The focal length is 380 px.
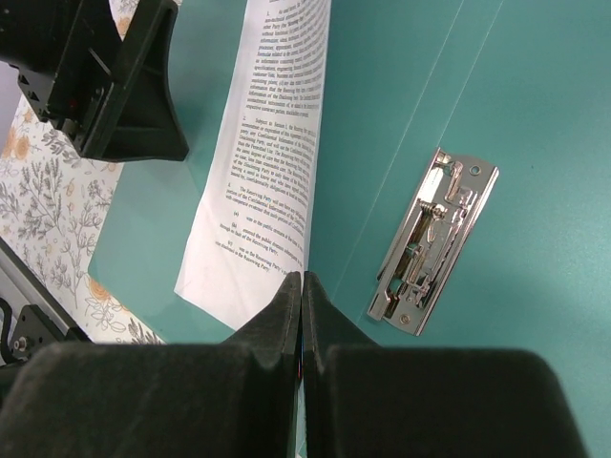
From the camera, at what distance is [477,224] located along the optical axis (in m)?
0.194

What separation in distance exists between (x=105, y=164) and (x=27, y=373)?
367mm

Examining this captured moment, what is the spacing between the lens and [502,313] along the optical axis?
185mm

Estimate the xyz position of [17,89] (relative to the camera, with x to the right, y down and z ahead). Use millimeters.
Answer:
(-350, -175, 450)

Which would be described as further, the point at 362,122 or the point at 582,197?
the point at 362,122

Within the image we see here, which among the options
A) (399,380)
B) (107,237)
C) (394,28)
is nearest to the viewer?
(399,380)

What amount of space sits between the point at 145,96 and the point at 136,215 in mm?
130

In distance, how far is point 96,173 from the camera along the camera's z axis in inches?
14.02

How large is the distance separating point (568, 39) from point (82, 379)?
0.237 meters

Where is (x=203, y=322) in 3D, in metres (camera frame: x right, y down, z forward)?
(-0.075, 0.066, 0.277)

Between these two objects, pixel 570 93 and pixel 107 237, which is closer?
pixel 570 93

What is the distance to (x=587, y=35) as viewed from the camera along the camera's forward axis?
179 millimetres

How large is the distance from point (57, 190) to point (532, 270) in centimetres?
42.8

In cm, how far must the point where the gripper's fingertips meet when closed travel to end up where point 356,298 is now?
8.1

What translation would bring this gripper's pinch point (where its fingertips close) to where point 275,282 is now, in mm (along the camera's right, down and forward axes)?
(-18, 13, 97)

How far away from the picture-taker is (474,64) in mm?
202

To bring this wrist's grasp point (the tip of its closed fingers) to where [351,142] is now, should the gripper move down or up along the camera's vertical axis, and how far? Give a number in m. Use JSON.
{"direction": "up", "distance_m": 0.075}

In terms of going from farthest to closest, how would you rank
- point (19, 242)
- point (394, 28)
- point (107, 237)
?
point (19, 242)
point (107, 237)
point (394, 28)

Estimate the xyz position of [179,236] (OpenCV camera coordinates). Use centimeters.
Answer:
(-9.9, 0.2, 29.6)

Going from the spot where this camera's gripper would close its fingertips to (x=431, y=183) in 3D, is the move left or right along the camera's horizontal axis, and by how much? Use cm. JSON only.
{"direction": "right", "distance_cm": 7.1}

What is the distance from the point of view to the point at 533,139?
0.185 m

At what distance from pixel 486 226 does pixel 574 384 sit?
8.1 cm

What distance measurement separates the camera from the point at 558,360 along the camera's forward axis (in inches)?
6.79

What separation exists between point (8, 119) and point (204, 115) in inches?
12.98

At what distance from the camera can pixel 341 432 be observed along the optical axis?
29mm

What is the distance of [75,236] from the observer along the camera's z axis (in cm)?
36.5
